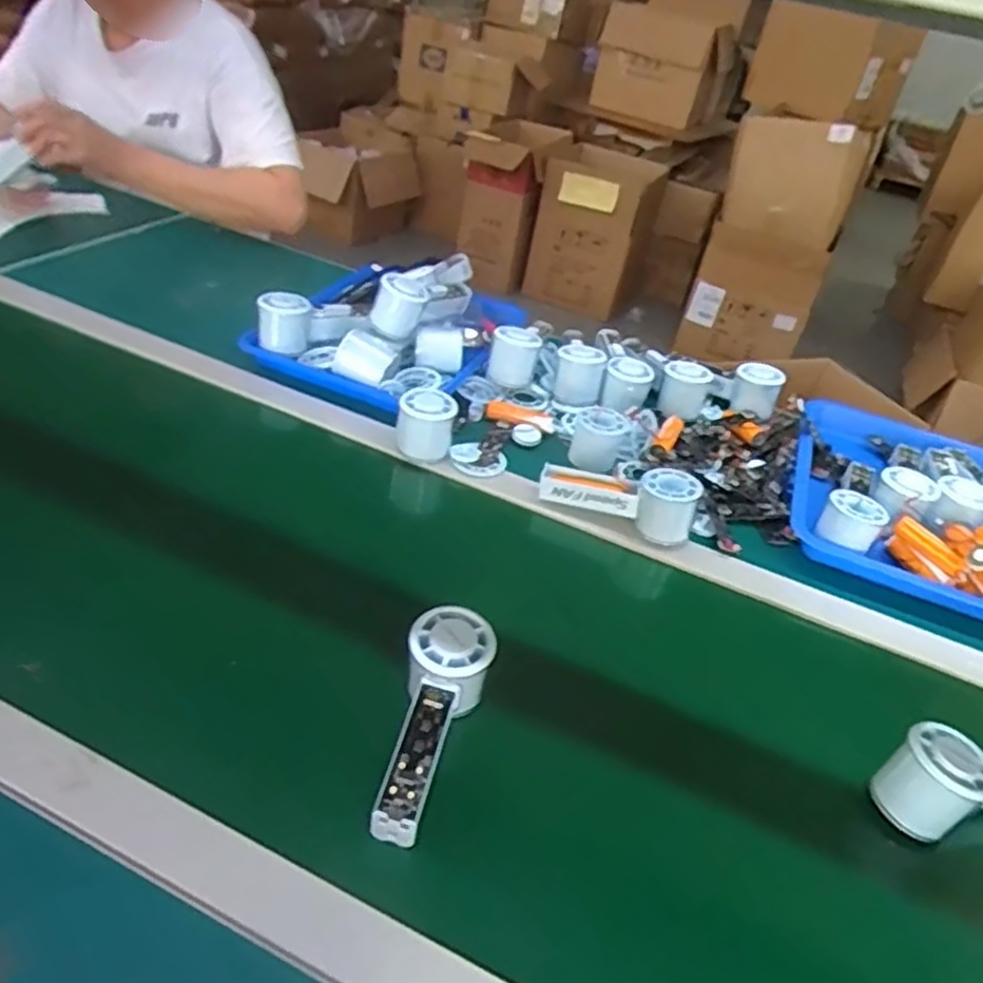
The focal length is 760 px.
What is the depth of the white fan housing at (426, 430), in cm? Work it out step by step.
Edge pixels: (426, 387), (426, 464)
True size ≈ 7.8 cm
Size in pixels = 464 - 387 = 77 px
Distance from the camera = focal length * true size / size in pixels = 760 * 7.8 / 77 = 77.0 cm
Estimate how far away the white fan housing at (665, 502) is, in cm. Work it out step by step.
Edge pixels: (668, 467), (668, 547)
True size ≈ 7.8 cm
Size in pixels = 547 - 467 = 80 px
Distance from the camera = focal length * true size / size in pixels = 760 * 7.8 / 80 = 74.1 cm
